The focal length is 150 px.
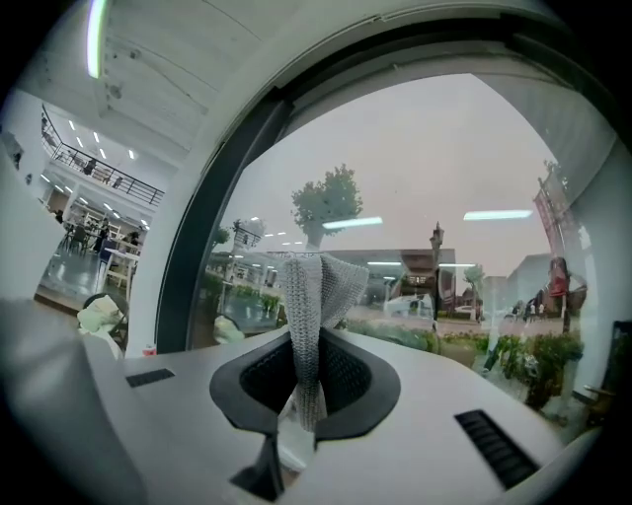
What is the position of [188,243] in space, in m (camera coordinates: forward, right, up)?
(0.483, -0.496, 0.033)

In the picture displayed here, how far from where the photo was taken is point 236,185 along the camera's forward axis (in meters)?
0.63

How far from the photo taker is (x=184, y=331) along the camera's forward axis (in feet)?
1.44

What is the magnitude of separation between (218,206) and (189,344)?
0.60 m

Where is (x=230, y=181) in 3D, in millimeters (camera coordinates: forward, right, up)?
(610, -393, 328)

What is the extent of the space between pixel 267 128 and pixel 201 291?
961 mm

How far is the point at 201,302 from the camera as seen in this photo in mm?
509

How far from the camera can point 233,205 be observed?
62.3cm

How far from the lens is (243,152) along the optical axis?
64.7cm

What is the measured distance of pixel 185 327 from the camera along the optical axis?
0.45 m

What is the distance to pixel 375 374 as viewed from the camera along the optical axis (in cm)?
4.7

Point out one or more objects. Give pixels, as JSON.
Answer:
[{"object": "grey knitted cloth", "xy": [319, 287]}]

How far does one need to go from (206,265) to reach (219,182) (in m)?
0.37

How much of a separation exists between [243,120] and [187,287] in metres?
0.90

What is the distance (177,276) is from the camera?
1.466 feet
